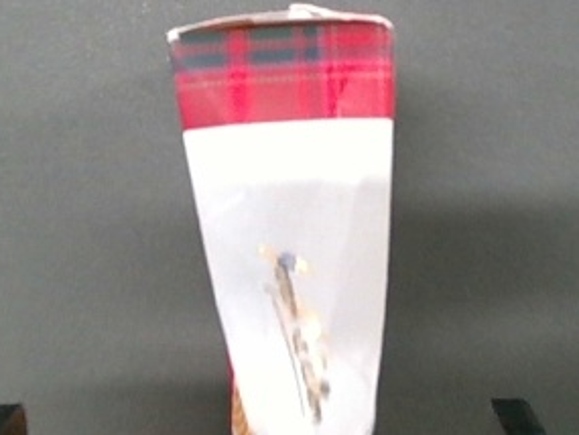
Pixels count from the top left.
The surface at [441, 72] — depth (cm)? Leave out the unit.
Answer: 24.1
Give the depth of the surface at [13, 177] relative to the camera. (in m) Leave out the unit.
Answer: 0.250
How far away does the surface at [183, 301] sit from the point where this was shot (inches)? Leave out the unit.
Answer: 10.0
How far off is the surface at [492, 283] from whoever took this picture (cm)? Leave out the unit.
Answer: 25.1
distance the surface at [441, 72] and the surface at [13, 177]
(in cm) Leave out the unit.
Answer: 13.8
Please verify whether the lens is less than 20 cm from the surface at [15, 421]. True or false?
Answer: true
